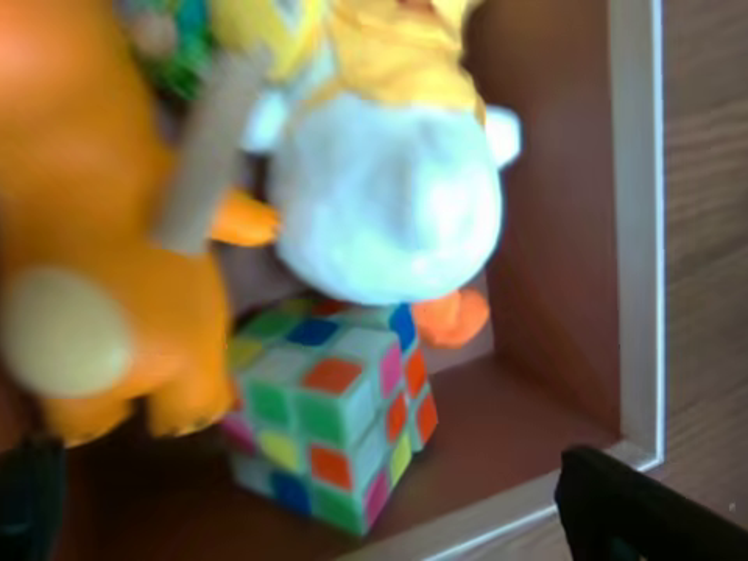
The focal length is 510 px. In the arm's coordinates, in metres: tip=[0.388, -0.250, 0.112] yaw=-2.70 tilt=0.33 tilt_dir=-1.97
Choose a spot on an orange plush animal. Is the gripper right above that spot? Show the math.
Orange plush animal: pixel (5, 84)
Where the gripper would land: (239, 297)
Gap right in the image ≈ -0.060 m
Gap up in the image ≈ 0.072 m
Image right, in the arm's axes = (cos(yaw), sin(yaw)) = (cos(-2.70), sin(-2.70)) = (-0.904, -0.427)
Image up, in the arm's axes = (-sin(yaw), cos(yaw)) = (0.427, -0.904)
Move = gap right * image right + gap up * image up = -0.060 * (-0.904, -0.427) + 0.072 * (0.427, -0.904) = (0.085, -0.039) m
Goal = tip + move = (0.388, -0.250) + (0.085, -0.039) = (0.473, -0.289) m
Length of the move = sqrt(0.085^2 + (-0.039)^2) = 0.094 m
Lined up (within 0.02 m)? 0.094 >= 0.02, so no
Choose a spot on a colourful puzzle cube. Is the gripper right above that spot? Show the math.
Colourful puzzle cube: pixel (328, 427)
Where the gripper would land: (239, 297)
Gap right in the image ≈ 0.017 m
Gap up in the image ≈ -0.022 m
Image right, in the arm's axes = (cos(yaw), sin(yaw)) = (cos(-2.70), sin(-2.70)) = (-0.904, -0.427)
Image up, in the arm's axes = (-sin(yaw), cos(yaw)) = (0.427, -0.904)
Move = gap right * image right + gap up * image up = 0.017 * (-0.904, -0.427) + (-0.022) * (0.427, -0.904) = (-0.025, 0.013) m
Goal = tip + move = (0.388, -0.250) + (-0.025, 0.013) = (0.363, -0.237) m
Length of the move = sqrt((-0.025)^2 + 0.013^2) = 0.028 m
Lined up (within 0.02 m)? 0.028 >= 0.02, so no
